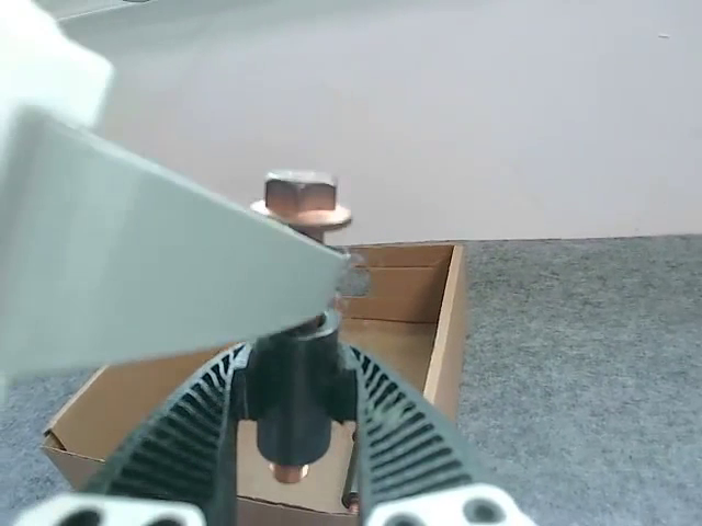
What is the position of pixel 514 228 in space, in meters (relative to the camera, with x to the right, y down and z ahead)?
(0.145, -0.023, 0.417)

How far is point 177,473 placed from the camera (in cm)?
8.2

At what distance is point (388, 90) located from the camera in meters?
0.381

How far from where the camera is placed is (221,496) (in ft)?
0.267

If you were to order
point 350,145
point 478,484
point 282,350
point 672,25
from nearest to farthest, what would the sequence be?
point 478,484 < point 282,350 < point 672,25 < point 350,145

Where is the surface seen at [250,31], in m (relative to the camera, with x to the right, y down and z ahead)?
(-0.070, -0.172, 0.383)

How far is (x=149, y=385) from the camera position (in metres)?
0.297

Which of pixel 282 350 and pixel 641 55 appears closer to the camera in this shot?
pixel 282 350

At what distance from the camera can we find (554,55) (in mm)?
341

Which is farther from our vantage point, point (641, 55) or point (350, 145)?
point (350, 145)

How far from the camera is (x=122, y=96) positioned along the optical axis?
44.2cm

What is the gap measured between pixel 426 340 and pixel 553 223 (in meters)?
0.161

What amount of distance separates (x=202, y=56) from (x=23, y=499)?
334 mm

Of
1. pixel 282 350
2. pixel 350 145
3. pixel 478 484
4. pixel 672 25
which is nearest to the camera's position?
pixel 478 484

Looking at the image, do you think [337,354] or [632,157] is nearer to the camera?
[337,354]

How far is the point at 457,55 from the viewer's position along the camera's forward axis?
356 millimetres

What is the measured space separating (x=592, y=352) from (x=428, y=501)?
0.272m

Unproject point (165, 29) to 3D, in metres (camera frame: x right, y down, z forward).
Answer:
(-0.141, -0.181, 0.399)

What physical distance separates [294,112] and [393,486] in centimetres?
36.6

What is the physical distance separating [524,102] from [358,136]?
128mm

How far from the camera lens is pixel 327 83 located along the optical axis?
0.389 metres

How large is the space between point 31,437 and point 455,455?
0.358 m

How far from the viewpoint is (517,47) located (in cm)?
34.4
